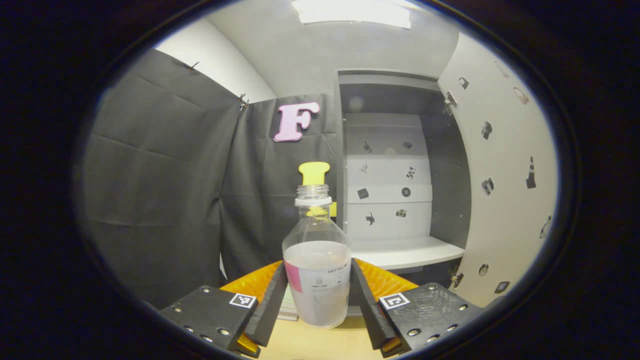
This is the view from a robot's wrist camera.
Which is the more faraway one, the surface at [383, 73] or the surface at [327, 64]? It would be the surface at [327, 64].
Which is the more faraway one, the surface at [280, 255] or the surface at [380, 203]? It would be the surface at [280, 255].
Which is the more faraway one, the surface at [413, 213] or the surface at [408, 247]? It would be the surface at [413, 213].
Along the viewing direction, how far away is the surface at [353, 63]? The camera is 168.7 centimeters from the surface at [353, 63].
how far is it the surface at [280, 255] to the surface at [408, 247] They're about 70.1 centimeters apart.
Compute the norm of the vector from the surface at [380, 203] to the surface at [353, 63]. Best guess: 232.8 centimeters.
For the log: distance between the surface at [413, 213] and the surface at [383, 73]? Somewhere around 62.4 centimeters.
